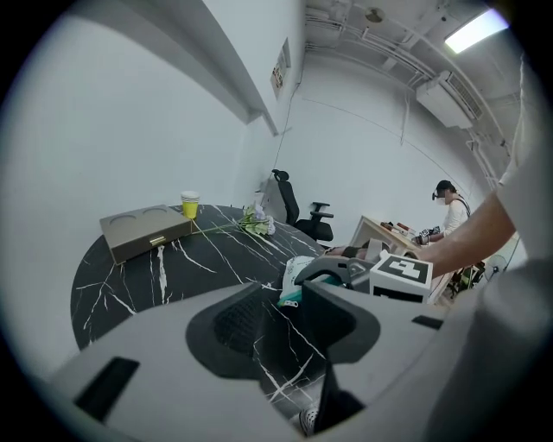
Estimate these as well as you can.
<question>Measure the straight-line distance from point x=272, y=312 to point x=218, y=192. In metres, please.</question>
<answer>approx. 0.94 meters</answer>
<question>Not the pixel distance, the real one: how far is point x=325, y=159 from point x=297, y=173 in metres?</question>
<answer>approx. 0.43 meters</answer>
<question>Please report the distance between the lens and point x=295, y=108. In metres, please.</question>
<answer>approx. 1.48 meters</answer>
